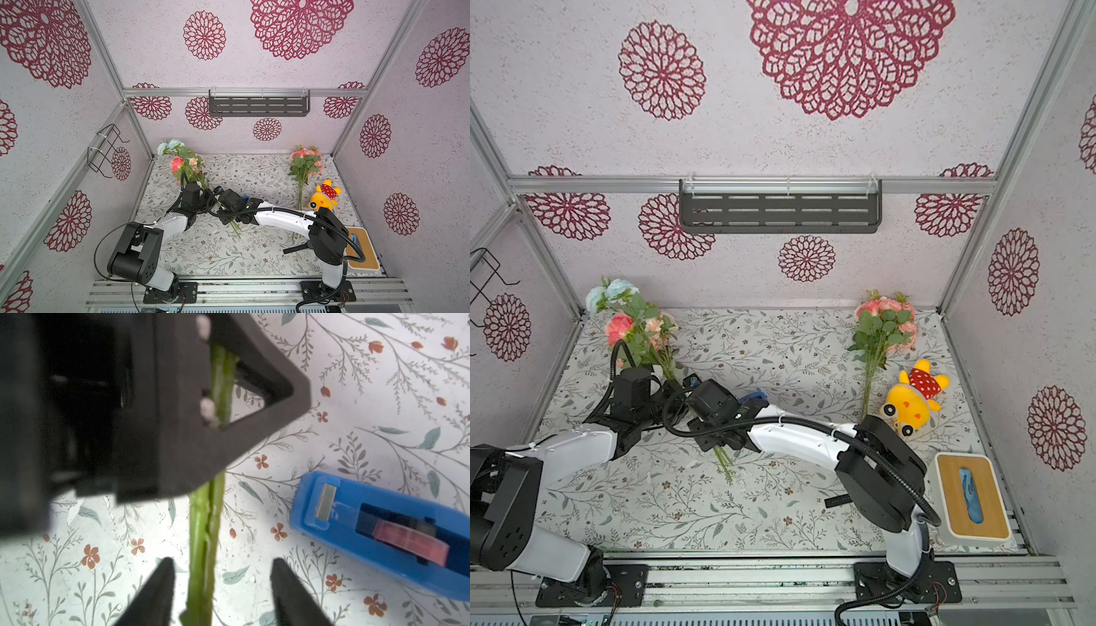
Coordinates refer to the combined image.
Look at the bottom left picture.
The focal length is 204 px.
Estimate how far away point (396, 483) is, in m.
0.189
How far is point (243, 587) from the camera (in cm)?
18.0
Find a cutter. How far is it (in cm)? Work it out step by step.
Position in the image: (325, 501)
Edges: (381, 570), (407, 495)
Size in the image = √((407 - 381)² + (570 - 495)²) = 79 px
Actual size ≈ 5.4 cm
Distance from the camera = focal length × actual size / size in the image = 204 × 5.4 / 79 = 13.9 cm
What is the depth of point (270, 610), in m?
0.175
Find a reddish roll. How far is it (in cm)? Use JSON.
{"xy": [406, 542], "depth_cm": 13.1}
